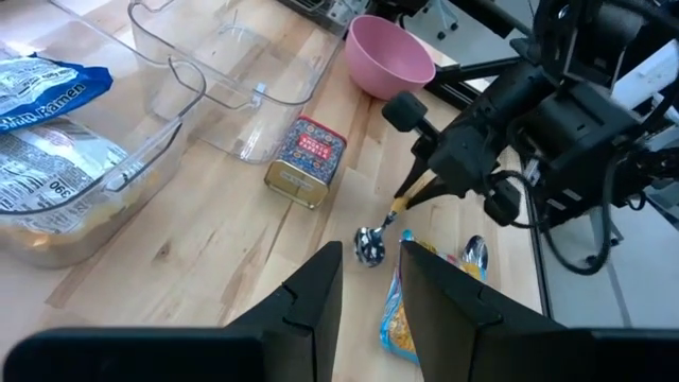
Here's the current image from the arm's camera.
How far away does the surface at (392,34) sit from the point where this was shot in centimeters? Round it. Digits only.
57
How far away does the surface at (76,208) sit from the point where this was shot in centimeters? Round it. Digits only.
23
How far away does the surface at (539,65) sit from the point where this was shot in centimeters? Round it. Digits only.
31
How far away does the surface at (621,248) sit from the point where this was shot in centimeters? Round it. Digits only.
241
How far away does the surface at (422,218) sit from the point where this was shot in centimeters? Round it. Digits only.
45
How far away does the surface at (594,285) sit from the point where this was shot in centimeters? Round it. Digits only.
204
